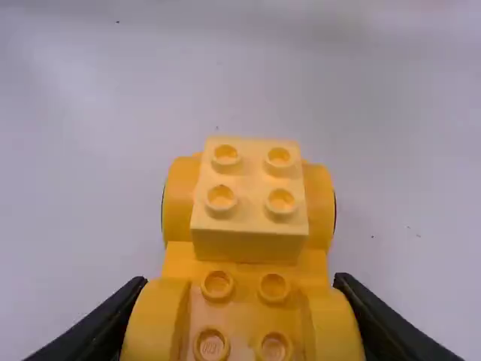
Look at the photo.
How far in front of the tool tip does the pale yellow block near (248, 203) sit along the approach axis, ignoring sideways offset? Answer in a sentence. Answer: The pale yellow block near (248, 203) lies ahead of the gripper tips, along the gripper axis, by 0.6 centimeters.
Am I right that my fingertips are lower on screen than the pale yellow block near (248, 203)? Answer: Yes.
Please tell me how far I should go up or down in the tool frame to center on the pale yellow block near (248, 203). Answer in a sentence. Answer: In the gripper's frame, the pale yellow block near (248, 203)'s up/down displacement from the approach line is 3.0 centimeters up.
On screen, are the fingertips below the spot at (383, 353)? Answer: No.
